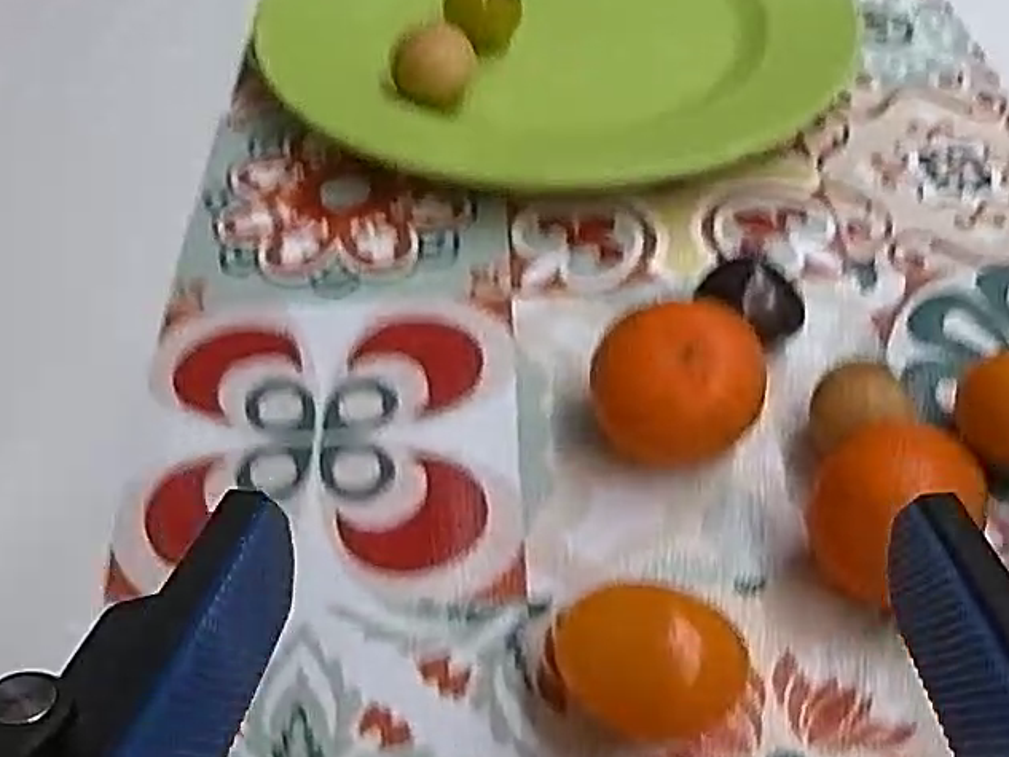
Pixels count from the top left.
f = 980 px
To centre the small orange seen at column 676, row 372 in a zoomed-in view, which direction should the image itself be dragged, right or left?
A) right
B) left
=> B
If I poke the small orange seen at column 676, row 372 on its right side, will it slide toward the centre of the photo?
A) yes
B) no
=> A
